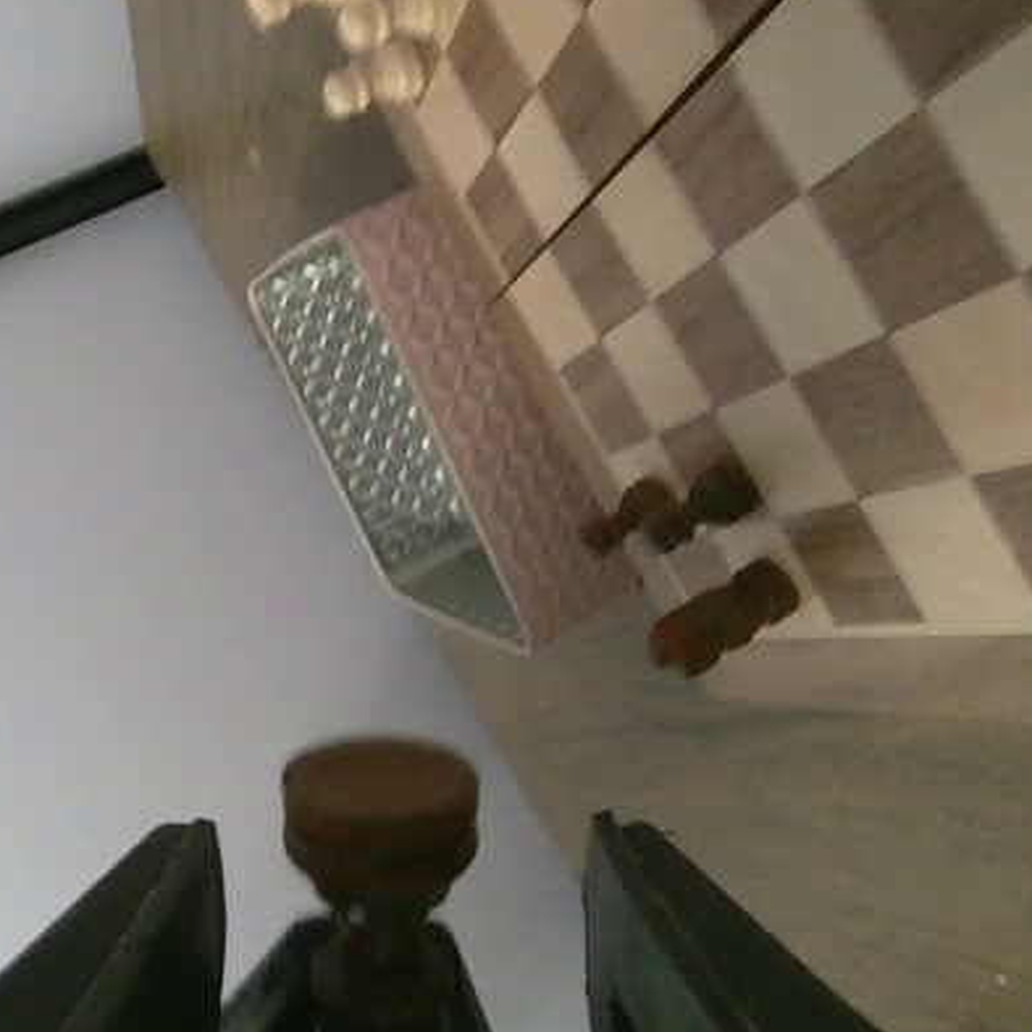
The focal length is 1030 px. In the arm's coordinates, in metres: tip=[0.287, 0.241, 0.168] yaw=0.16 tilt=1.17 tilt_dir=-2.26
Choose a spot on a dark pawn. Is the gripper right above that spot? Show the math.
Dark pawn: at (726, 615)
Going straight down, the gripper lands at: (403, 881)
Offset right in the picture: about -0.030 m (measured parallel to the ground, though from here the point appears right of the landing spot)
Offset up in the picture: about -0.131 m (measured parallel to the ground, though from here the point appears above the landing spot)
Picture right, in the arm's axes = (cos(yaw), sin(yaw)) = (cos(0.16), sin(0.16)) = (0.987, 0.159)
Picture up, in the arm's axes = (-sin(yaw), cos(yaw)) = (-0.159, 0.987)
Move = offset right * picture right + offset up * picture up = -0.030 * (0.987, 0.159) + (-0.131) * (-0.159, 0.987) = (-0.009, -0.134) m
Target = tip + move = (0.287, 0.241) + (-0.009, -0.134) = (0.278, 0.107) m
Distance to move = sqrt((-0.009)^2 + (-0.134)^2) = 0.134 m
Lined up (within 0.02 m)? 0.134 >= 0.02, so no
